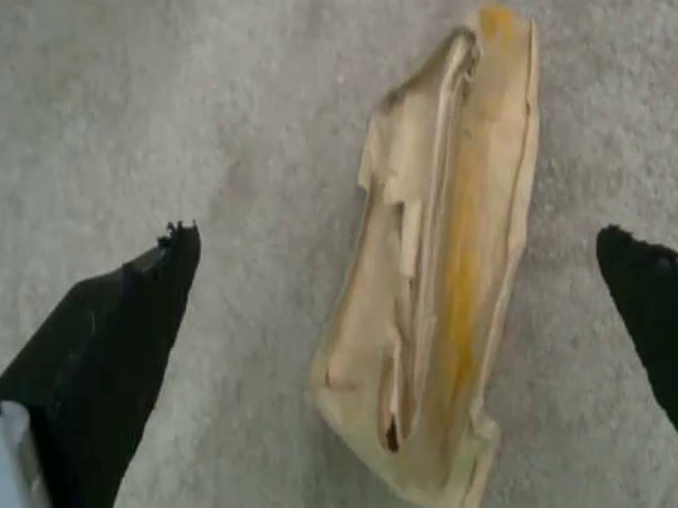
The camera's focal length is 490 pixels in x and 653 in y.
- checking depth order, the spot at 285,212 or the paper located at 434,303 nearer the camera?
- The paper located at 434,303 is closer.
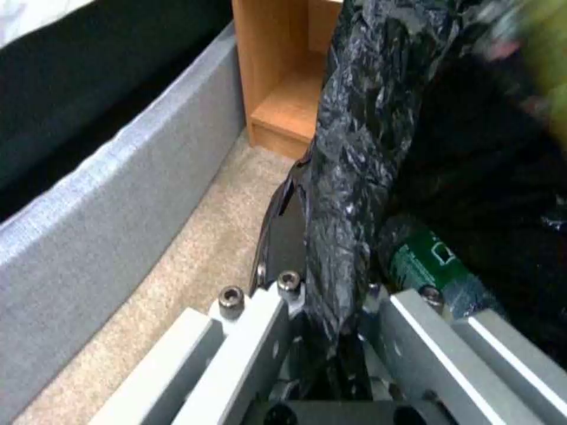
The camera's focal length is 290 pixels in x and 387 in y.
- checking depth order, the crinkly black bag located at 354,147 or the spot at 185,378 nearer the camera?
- The spot at 185,378 is closer.
